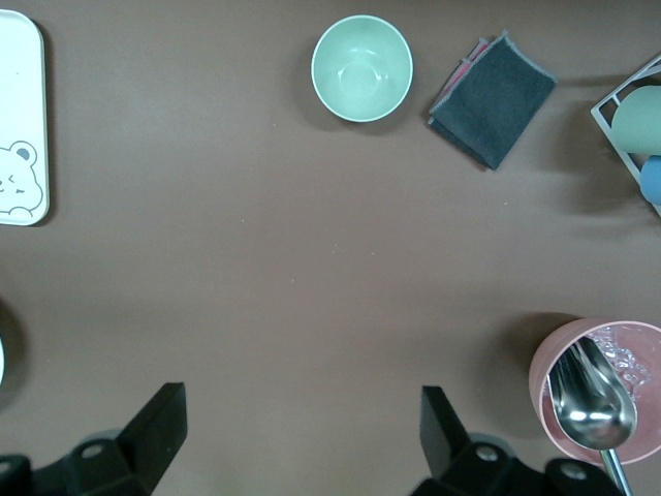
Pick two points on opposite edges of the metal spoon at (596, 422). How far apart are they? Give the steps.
Actual size ~ 8.9 cm
Endpoints: (572, 439), (631, 400)
Size in pixels = sqrt((631 - 572)**2 + (439 - 400)**2) = 71 px
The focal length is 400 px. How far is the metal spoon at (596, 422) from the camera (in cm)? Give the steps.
Depth = focal length * actual size / size in pixels = 400 * 8.9 / 71 = 50.1 cm
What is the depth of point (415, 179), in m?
0.541
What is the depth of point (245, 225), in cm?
54.8
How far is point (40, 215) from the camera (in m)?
0.538
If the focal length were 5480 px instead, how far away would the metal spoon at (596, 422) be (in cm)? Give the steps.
Depth = focal length * actual size / size in pixels = 5480 * 8.9 / 71 = 686.9 cm
